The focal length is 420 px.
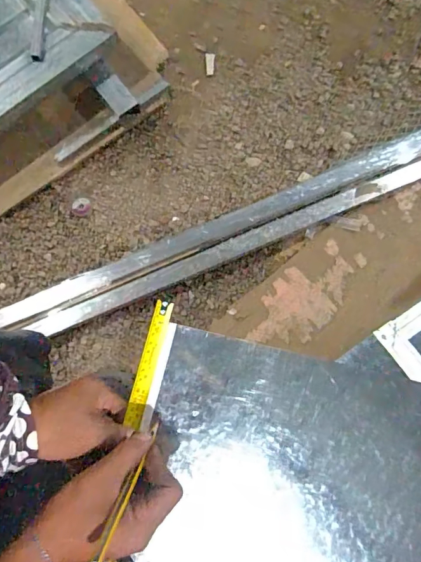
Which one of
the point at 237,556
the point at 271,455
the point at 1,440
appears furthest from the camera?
the point at 271,455

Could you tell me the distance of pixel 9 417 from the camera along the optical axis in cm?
31.4

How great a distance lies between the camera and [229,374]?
443 mm

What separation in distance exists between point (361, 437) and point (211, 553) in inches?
7.48

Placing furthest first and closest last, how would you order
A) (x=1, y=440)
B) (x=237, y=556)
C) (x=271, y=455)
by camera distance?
(x=271, y=455) > (x=237, y=556) > (x=1, y=440)

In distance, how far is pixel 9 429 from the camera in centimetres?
31.3

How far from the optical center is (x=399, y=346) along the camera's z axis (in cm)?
45.5

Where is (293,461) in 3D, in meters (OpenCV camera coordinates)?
(0.085, 0.184, 0.419)

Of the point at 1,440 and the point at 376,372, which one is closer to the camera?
the point at 1,440

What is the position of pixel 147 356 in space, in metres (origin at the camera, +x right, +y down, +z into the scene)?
(-0.067, 0.081, 0.440)

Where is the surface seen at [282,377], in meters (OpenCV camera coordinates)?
(0.076, 0.103, 0.441)

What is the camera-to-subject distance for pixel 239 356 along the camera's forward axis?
44.6cm

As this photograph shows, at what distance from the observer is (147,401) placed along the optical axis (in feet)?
1.41

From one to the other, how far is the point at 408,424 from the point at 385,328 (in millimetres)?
102

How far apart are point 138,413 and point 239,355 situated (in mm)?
124

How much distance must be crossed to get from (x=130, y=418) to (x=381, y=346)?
0.919 feet

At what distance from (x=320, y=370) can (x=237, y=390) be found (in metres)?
0.09

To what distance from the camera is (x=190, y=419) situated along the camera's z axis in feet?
1.41

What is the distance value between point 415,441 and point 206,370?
22.3 centimetres

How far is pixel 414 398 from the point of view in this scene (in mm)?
440

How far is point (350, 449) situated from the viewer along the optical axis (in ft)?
1.39

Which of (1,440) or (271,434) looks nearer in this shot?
(1,440)

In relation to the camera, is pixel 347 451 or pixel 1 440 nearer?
pixel 1 440
